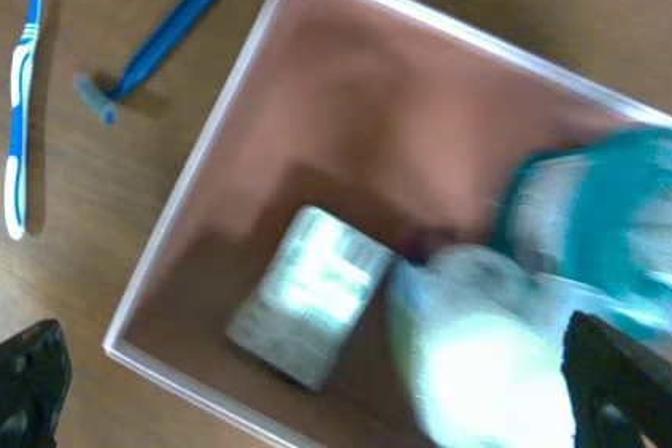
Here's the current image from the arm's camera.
left or right for the container at pixel (x=385, y=113)
A) left B) right
B) right
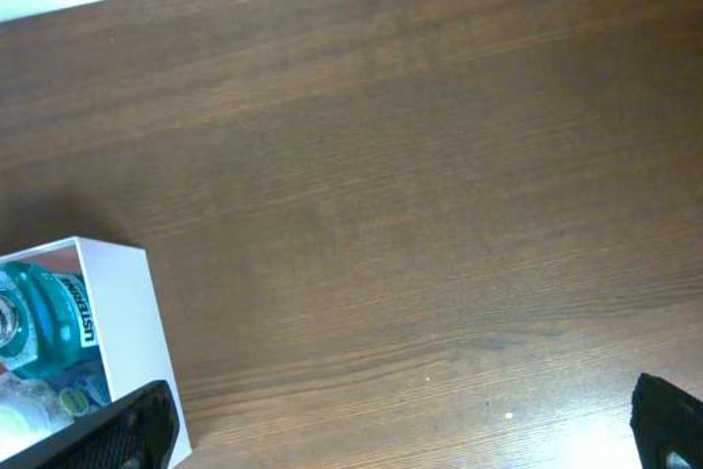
left or right for the teal mouthwash bottle
A) left B) right
A) left
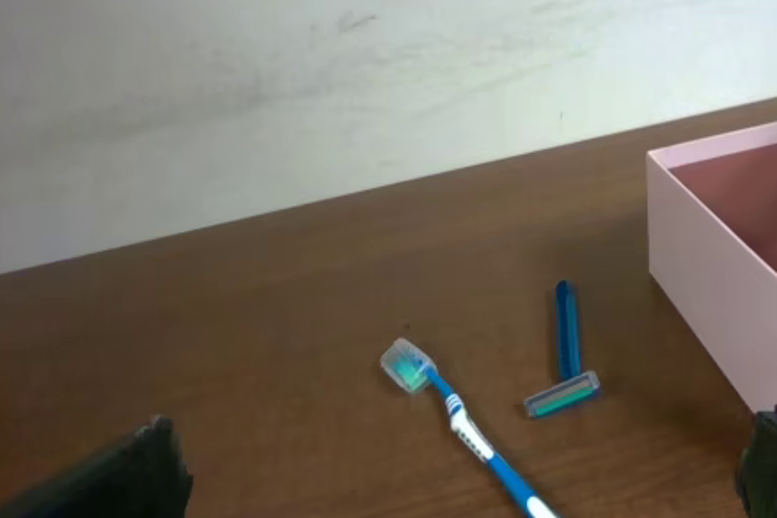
left or right for the blue toothbrush
A) left B) right
A) left
